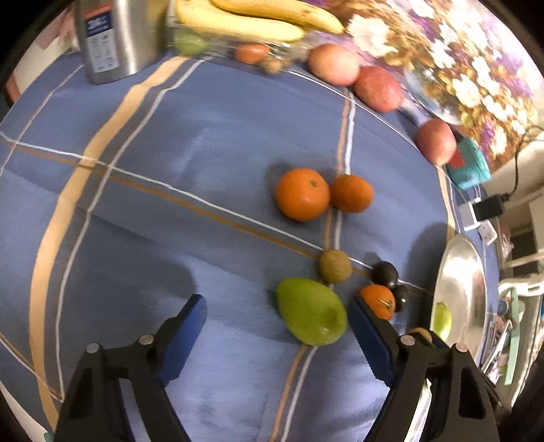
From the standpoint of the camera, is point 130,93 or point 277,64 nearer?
point 130,93

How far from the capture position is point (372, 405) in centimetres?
14.5

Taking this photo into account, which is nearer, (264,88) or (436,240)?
(264,88)

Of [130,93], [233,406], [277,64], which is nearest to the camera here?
[233,406]

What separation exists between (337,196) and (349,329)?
0.112m

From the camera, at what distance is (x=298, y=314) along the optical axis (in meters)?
0.121

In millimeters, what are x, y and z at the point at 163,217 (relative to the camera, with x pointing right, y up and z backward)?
(-80, 15, -132)

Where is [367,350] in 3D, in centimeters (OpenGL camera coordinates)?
(4.4, -5.4, -8.4)

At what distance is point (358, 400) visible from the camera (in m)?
0.143

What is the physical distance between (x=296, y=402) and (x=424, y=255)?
0.210 m

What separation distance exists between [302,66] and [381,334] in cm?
32.6

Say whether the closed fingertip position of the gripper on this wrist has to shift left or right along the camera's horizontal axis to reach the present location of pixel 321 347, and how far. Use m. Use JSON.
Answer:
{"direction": "right", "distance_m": 0.037}

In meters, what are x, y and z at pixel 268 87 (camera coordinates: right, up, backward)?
(-0.007, 0.171, -0.191)

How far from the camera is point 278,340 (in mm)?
138

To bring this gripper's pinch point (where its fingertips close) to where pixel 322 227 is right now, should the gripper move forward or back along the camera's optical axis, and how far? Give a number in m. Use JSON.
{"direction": "forward", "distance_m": 0.038}

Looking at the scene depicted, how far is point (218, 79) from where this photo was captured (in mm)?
175

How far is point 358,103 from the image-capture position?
0.234 meters

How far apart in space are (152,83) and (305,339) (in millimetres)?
283

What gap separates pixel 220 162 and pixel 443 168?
398 millimetres

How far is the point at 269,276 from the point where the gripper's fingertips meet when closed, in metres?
0.018

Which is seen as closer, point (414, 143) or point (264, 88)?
point (264, 88)

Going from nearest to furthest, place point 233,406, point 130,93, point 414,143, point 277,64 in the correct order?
point 233,406 → point 130,93 → point 277,64 → point 414,143

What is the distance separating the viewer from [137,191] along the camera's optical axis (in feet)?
0.424

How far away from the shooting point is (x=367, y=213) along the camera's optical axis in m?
0.188

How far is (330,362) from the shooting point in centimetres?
14.5

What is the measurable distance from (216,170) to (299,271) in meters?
0.101

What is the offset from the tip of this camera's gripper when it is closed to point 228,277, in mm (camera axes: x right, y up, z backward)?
(-31, 8, -7)
